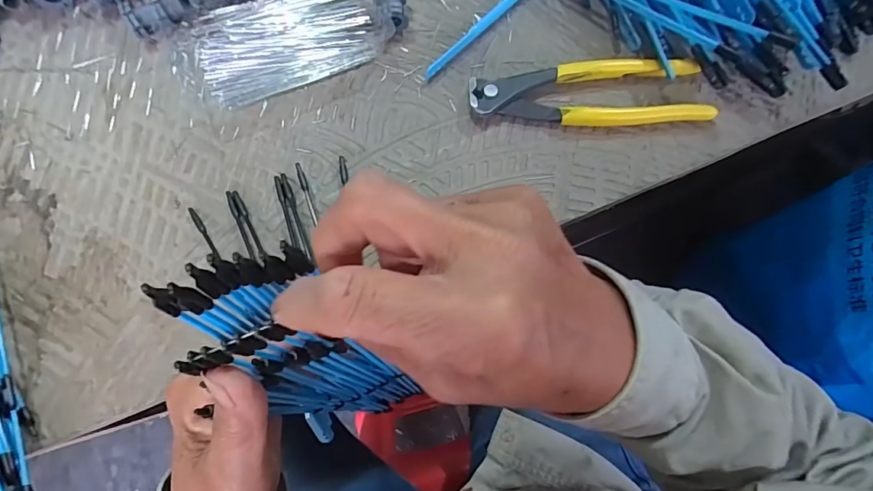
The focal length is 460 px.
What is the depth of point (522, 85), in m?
0.31
